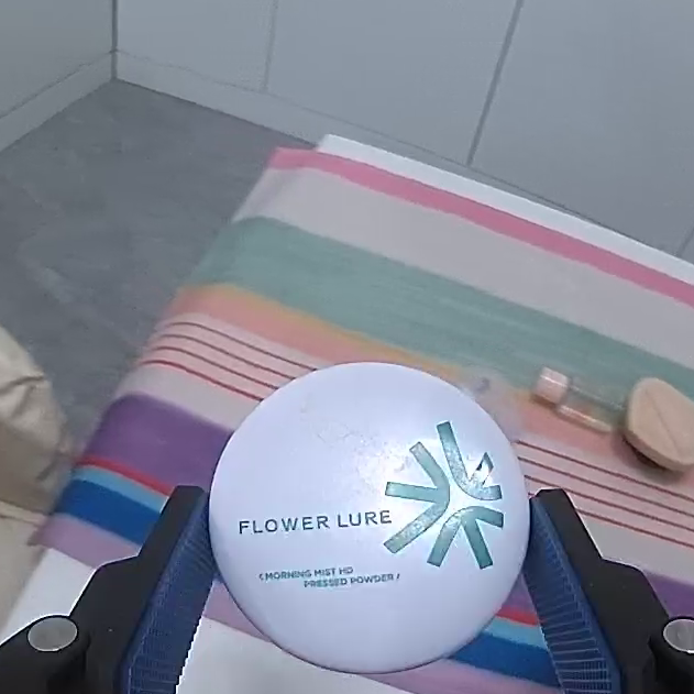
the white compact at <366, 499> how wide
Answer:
55 mm
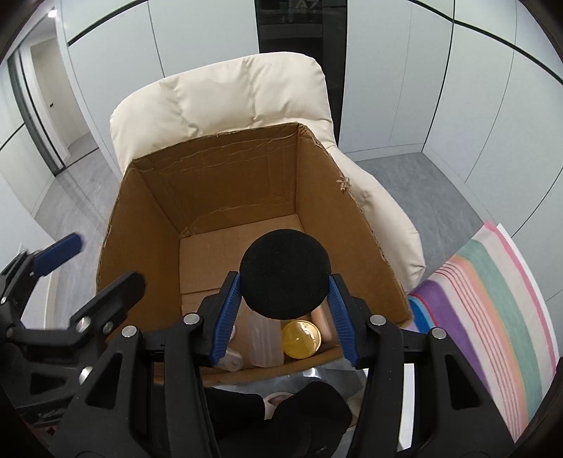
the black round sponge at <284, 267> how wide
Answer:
51 mm
